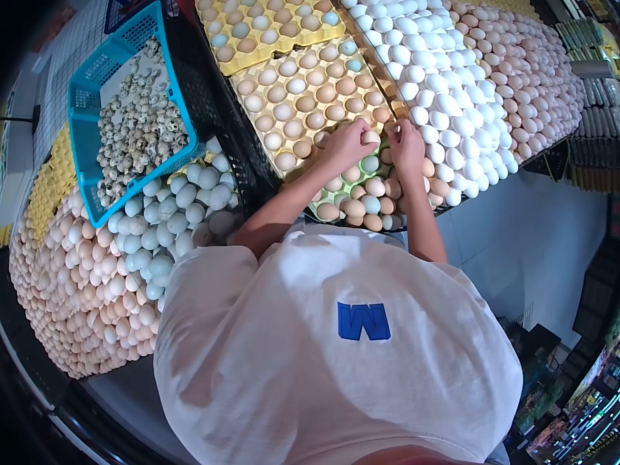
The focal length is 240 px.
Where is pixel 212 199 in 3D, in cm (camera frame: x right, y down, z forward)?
(-20.4, -6.9, 46.2)

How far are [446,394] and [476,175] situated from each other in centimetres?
47.4

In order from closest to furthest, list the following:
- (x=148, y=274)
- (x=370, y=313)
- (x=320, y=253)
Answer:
(x=370, y=313) < (x=320, y=253) < (x=148, y=274)

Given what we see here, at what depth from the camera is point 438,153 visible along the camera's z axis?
0.455 m

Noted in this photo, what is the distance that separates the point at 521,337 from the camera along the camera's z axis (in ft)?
4.684

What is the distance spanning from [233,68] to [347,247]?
1.426ft

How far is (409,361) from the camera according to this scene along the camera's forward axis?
177mm

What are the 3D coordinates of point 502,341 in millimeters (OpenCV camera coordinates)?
(185, 108, 157)

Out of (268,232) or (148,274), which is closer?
(268,232)

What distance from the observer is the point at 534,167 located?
1178 millimetres

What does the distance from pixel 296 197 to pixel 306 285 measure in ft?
0.580

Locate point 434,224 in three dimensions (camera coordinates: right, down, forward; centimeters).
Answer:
(23.4, -1.7, 40.7)

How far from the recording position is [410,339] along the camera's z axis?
0.197 meters

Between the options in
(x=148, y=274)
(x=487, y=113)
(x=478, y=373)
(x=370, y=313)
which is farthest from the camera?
(x=148, y=274)

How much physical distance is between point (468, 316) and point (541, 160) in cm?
209.1

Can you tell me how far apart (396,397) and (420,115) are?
527 mm

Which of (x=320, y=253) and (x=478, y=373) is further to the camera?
(x=320, y=253)

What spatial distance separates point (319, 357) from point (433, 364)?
105 millimetres

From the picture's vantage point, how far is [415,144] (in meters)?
0.408

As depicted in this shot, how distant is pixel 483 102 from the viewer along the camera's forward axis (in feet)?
1.241

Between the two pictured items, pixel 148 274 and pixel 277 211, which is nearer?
pixel 277 211

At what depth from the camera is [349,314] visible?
0.766 feet

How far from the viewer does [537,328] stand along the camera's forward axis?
1530 millimetres
